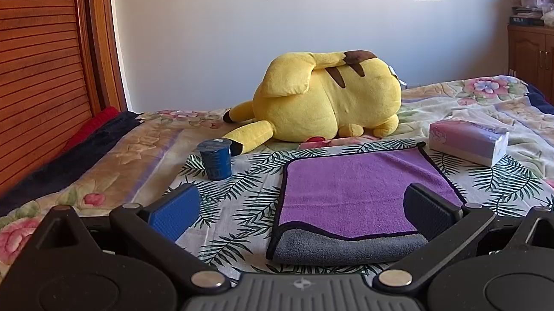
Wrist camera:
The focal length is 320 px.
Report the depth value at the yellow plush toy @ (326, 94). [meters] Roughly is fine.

0.78 m

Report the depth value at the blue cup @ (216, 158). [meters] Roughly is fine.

0.56 m

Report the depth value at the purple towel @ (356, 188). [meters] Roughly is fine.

0.50 m

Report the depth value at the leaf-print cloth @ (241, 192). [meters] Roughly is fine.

0.53 m

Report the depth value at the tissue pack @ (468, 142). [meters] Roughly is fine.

0.55 m

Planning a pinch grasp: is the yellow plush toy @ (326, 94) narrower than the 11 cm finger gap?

nope

